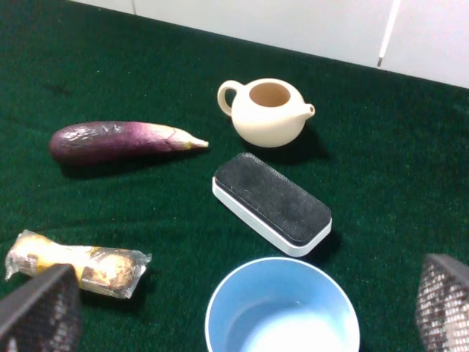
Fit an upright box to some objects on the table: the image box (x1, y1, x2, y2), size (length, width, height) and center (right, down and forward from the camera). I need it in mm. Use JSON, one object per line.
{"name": "black and white eraser", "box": [213, 153, 332, 257], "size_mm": [126, 60, 32], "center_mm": [36, 32, 451]}
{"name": "purple eggplant", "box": [49, 121, 208, 165], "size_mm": [170, 30, 43], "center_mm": [-119, -38, 508]}

